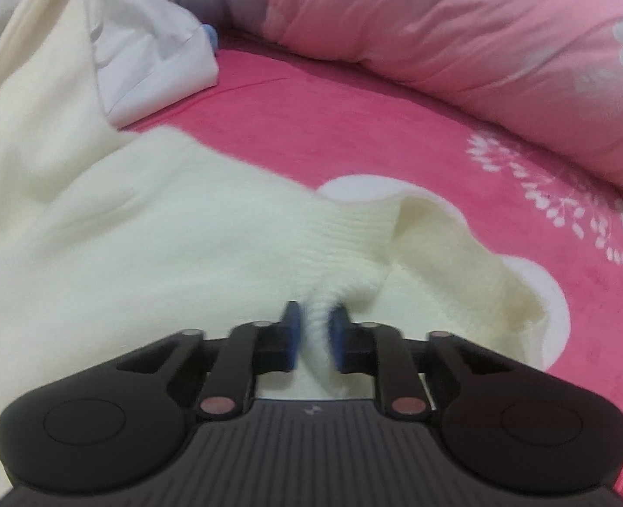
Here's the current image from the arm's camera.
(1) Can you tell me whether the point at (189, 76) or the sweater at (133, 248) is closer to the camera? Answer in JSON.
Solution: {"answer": "sweater at (133, 248)"}
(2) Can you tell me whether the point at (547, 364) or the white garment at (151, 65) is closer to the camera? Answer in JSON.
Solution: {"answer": "point at (547, 364)"}
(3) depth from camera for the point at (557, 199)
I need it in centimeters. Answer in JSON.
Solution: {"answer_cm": 23.9}
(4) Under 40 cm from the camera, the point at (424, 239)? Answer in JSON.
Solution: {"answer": true}
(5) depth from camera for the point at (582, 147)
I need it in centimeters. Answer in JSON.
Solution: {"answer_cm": 23.6}
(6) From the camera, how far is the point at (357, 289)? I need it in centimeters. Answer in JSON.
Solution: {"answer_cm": 14.3}
